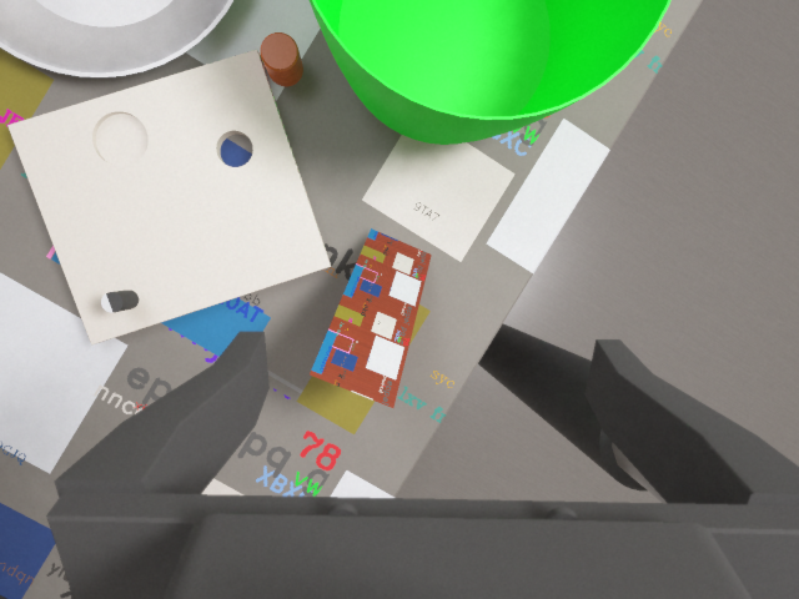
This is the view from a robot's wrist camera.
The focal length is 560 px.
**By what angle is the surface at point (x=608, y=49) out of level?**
Approx. 84°

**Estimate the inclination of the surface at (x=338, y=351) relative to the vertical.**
Approx. 38°

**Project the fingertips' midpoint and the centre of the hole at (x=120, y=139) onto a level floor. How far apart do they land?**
Approx. 0.239 metres

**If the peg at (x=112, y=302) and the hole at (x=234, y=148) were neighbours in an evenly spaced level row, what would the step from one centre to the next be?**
Approx. 0.148 metres

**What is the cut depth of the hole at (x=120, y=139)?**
Approx. 0.006 metres

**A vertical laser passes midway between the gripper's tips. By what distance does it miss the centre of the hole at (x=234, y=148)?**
Approx. 0.165 metres

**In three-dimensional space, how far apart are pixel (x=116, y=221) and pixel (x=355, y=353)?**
Approx. 0.232 metres

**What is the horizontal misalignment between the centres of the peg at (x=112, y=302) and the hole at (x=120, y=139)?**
Approx. 0.127 metres

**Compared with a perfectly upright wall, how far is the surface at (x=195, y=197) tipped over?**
Approx. 90°

